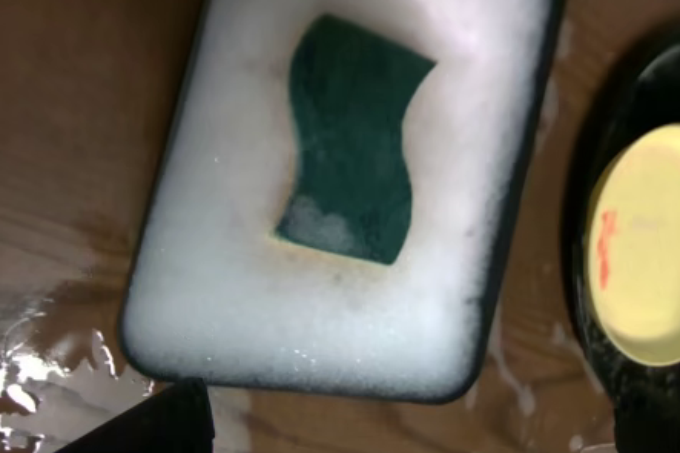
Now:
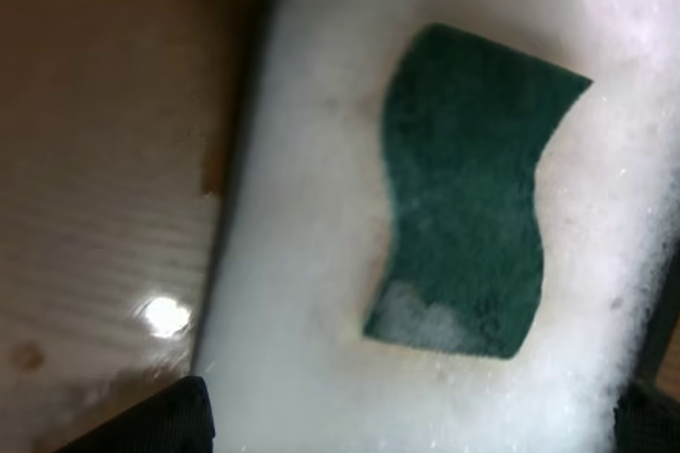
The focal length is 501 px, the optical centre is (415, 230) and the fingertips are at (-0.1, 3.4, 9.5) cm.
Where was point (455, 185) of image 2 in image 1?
[343, 127]
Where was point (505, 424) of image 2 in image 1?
[390, 319]
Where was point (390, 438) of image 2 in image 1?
[297, 322]
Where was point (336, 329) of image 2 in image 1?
[254, 231]
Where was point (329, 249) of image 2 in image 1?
[249, 171]
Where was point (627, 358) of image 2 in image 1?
[481, 274]
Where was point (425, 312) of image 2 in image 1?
[324, 219]
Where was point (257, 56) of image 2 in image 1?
[200, 24]
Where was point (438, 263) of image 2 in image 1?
[332, 183]
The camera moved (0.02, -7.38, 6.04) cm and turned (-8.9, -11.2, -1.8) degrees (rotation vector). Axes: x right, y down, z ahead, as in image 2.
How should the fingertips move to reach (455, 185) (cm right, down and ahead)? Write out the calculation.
Same point in image 1: (343, 127)
Lens distortion: small
With the camera's turn undone = (343, 127) rotated by (8.9, 11.2, 1.8) degrees = (445, 43)
Shift in y = 43 - 185 = -142 px
Pixels from centre = 43 - 230 = -187 px
Depth = (focal length * move down - pixels from centre * move ahead) / shift = (501 * (-7.38) - (-187) * 6.04) / (-142) = (-3697.38 - (-1129.48)) / (-142) = -2567.9 / (-142) = 18.1 cm
Right of the camera = (x - centre x) * depth / focal length = (455 - 415) * 18.1 / 501 = 1.4 cm
Down from the camera = (y - centre y) * depth / focal length = (185 - 230) * 18.1 / 501 = -1.6 cm
From the fingertips = (right, down, depth) - fingertips = (1.4, -1.6, 18.1) - (-0.1, 3.4, 9.5) = (1.5, -5.0, 8.6) cm
Would closing now pinch that exact spot? no
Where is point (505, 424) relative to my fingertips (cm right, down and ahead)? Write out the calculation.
Same point in image 1: (390, 319)
Lens distortion: small
With the camera's turn undone = (390, 319) rotated by (8.9, 11.2, 1.8) degrees = (487, 241)
Shift in y = 241 - 424 = -183 px
Pixels from centre = 241 - 230 = 11 px
Depth = (focal length * move down - pixels from centre * move ahead) / shift = (501 * (-7.38) - 11 * 6.04) / (-183) = (-3697.38 - 66.44) / (-183) = -3763.82 / (-183) = 20.6 cm
Right of the camera = (x - centre x) * depth / focal length = (505 - 415) * 20.6 / 501 = 3.7 cm
Down from the camera = (y - centre y) * depth / focal length = (424 - 230) * 20.6 / 501 = 8.0 cm
From the fingertips = (right, down, depth) - fingertips = (3.7, 8.0, 20.6) - (-0.1, 3.4, 9.5) = (3.8, 4.6, 11.1) cm
Would closing now pinch that exact spot? no
